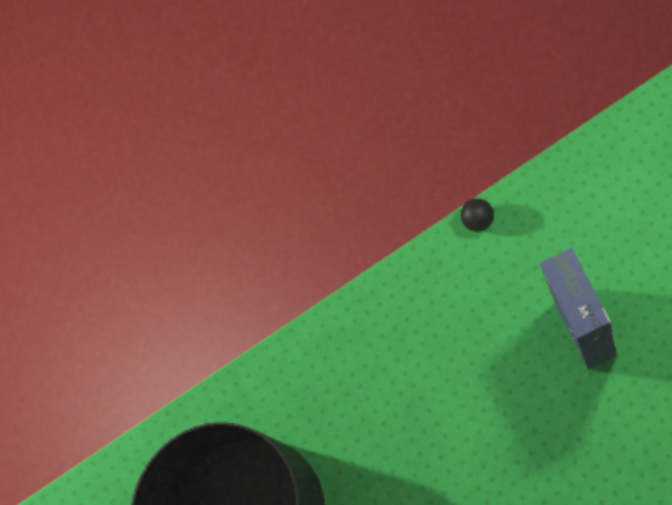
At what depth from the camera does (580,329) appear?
115.8 centimetres

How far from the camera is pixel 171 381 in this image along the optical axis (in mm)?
2343

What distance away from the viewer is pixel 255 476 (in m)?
1.398

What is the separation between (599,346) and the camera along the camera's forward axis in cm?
123.4

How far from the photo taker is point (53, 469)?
7.743 ft

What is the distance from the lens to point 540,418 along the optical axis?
4.340 ft

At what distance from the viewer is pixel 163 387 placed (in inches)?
92.31

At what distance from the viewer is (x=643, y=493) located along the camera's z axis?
4.148 feet

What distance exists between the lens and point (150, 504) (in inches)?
53.23
